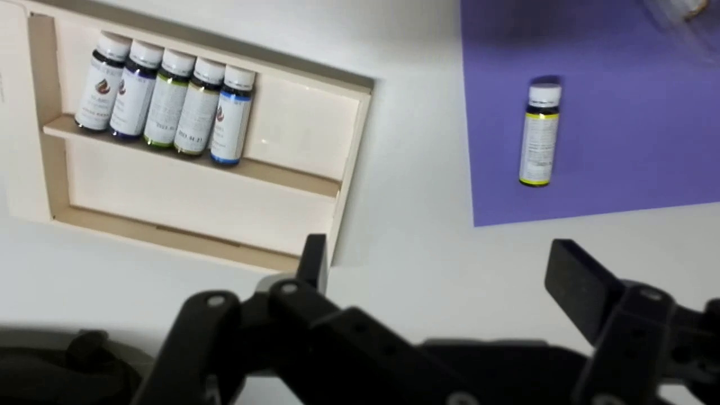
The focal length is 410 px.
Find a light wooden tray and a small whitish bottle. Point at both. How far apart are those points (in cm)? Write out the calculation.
Light wooden tray: at (236, 215), depth: about 38.2 cm
Small whitish bottle: at (236, 94), depth: about 31.4 cm
Offset in the image plane: about 9.6 cm
Depth offset = 38.2 - 31.4 = 6.8 cm
Total distance = sqrt(offset in the image plane^2 + depth offset^2) = sqrt(9.6^2 + 6.8^2) = 11.8 cm
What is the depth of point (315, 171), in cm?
36.0
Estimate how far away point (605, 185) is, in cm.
35.5
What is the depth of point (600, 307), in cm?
12.7
